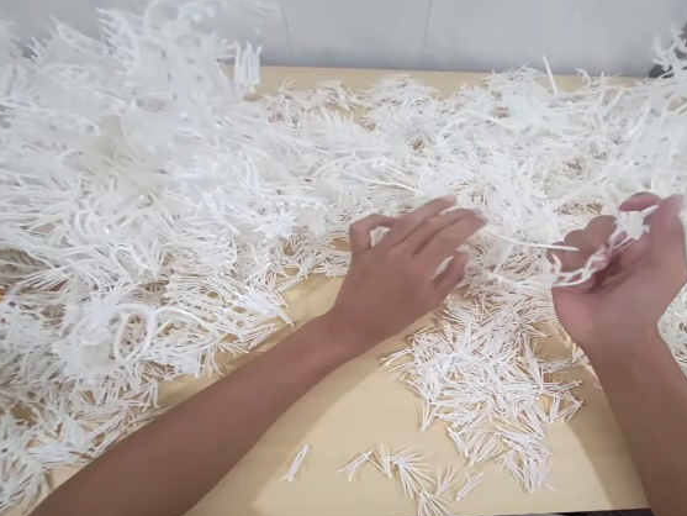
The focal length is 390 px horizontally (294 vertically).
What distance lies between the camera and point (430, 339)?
31.1cm

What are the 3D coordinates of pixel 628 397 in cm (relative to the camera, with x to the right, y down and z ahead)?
(20.3, 12.9, 23.4)

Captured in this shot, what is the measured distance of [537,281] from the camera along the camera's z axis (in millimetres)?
336

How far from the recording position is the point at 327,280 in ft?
1.183

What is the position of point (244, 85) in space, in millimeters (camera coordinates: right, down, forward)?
(-58, -134, 289)

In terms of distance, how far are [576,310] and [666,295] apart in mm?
59

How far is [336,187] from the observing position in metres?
0.347

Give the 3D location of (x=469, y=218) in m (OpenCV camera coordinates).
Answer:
(0.087, -0.034, 0.274)

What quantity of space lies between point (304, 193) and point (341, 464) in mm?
275

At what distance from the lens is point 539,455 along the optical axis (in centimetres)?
25.0

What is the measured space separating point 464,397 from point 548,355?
0.090 m

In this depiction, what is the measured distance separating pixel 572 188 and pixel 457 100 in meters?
0.183

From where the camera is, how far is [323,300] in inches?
13.88

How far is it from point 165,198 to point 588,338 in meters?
0.310

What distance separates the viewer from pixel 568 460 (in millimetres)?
247

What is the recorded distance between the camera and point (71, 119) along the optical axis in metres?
0.290

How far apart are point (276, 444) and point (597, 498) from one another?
9.94 inches

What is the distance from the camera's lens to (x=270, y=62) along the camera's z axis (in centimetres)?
54.5
